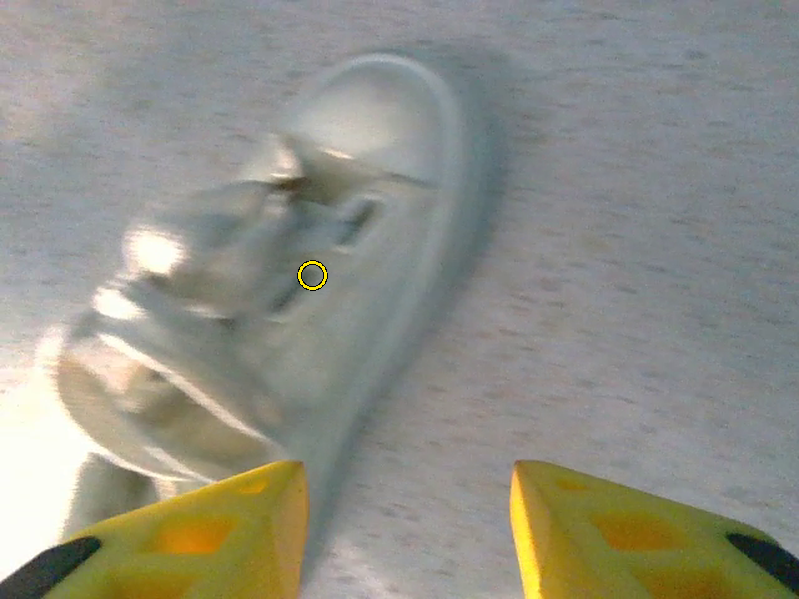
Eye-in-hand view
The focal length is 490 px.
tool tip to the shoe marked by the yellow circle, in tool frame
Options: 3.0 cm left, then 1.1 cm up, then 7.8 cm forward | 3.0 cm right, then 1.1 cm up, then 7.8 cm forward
3.0 cm left, then 1.1 cm up, then 7.8 cm forward

